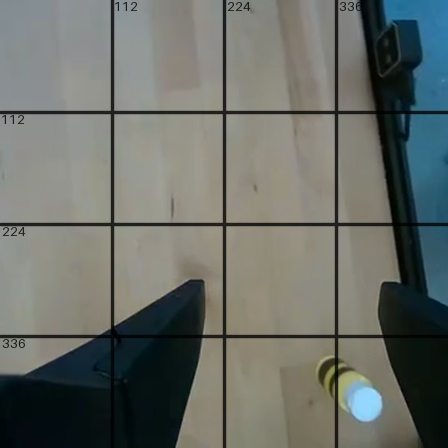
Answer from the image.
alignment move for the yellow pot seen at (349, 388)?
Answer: The offset is 69 millimetres right and 185 millimetres down.
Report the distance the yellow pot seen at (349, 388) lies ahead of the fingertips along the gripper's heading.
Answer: Approx. 173 millimetres.
